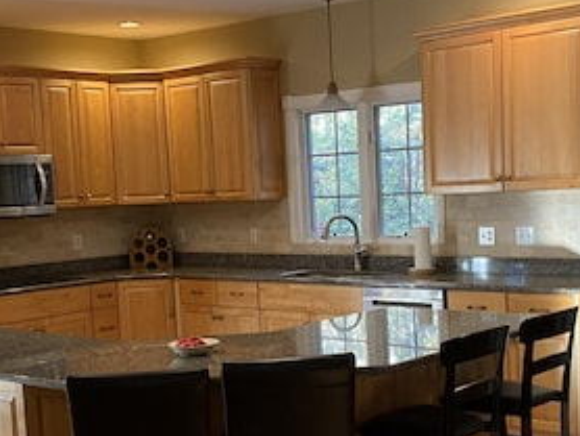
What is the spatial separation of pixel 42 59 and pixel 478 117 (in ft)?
10.9

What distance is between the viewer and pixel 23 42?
7214 mm

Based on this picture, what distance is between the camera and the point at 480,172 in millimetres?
5654

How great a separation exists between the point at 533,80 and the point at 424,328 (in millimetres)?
2047

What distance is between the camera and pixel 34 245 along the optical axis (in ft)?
23.8

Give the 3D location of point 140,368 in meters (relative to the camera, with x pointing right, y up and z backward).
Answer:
(-0.49, -0.50, -3.29)

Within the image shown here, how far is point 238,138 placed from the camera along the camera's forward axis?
6.97 m

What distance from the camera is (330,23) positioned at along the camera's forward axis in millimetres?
6753

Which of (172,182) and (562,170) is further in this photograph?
(172,182)

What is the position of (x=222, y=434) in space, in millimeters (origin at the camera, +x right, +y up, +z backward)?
(-222, -711, -3253)

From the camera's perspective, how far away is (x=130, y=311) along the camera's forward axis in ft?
23.0

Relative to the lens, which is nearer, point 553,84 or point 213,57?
point 553,84

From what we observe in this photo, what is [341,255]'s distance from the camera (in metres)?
6.83

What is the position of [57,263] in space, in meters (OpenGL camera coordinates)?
(-1.69, -0.34, -7.38)

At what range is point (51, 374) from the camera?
3.32 metres

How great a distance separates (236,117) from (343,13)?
101 cm

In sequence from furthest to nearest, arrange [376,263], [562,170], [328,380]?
[376,263], [562,170], [328,380]

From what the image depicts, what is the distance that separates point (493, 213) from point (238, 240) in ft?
7.11

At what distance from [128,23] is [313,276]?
2.28m

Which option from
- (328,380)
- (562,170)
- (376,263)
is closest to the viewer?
(328,380)

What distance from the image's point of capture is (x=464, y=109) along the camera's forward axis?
5710 mm

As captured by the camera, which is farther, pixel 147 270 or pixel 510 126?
pixel 147 270

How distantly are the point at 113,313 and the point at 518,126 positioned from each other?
122 inches
